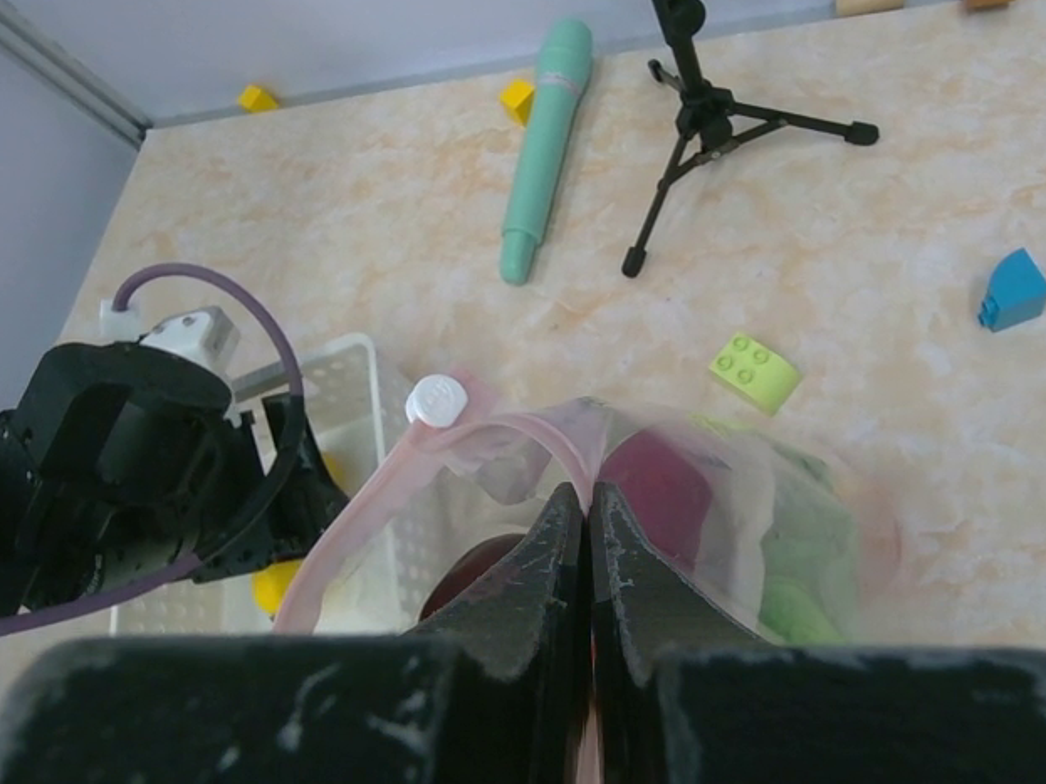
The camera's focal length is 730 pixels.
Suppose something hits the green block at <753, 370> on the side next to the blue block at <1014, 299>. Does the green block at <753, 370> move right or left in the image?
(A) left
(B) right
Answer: (A)
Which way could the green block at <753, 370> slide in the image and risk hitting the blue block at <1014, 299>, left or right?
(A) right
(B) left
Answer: (A)
